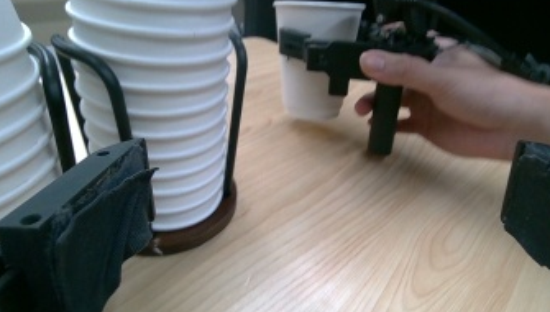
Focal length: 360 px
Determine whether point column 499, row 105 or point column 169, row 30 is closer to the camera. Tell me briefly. Going with point column 169, row 30.
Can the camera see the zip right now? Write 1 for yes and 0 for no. 0
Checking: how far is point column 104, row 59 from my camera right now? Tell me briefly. Point column 104, row 59 sits about 17.6 centimetres away.
